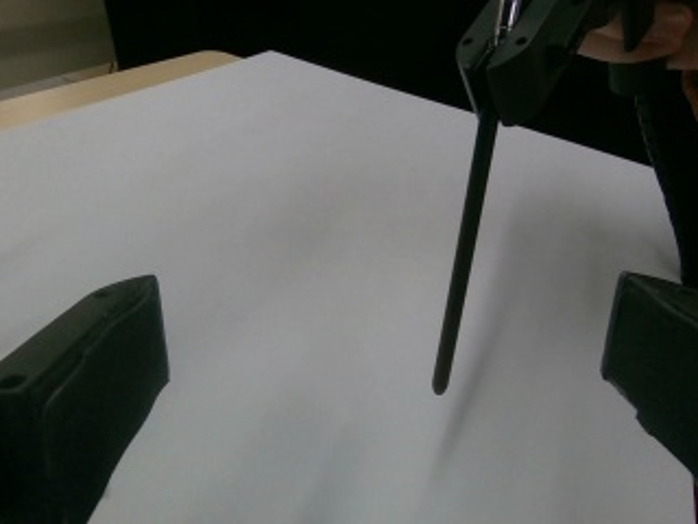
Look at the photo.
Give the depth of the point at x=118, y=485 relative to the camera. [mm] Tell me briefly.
Roughly 173 mm from the viewpoint.
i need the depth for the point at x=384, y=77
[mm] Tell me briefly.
Maybe 1061 mm.
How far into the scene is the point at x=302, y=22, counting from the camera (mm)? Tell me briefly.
About 1124 mm from the camera.
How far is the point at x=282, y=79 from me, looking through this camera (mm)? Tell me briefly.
Depth: 545 mm.
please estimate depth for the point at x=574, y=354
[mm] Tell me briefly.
Depth: 263 mm.
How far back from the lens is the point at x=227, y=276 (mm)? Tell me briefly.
The camera is 272 mm from the point at x=227, y=276.
